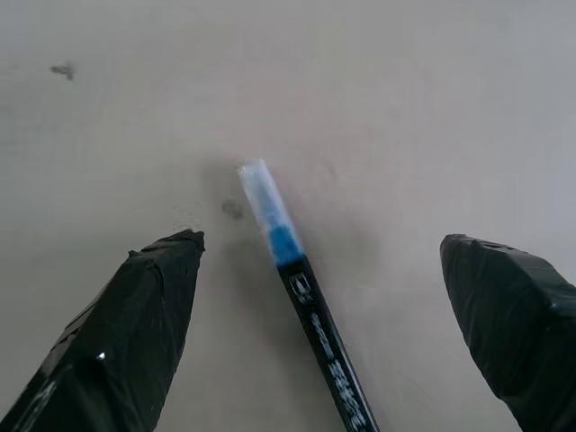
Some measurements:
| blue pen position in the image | (301, 289) |
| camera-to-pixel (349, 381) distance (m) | 0.11 |
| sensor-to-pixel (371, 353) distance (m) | 0.11 |
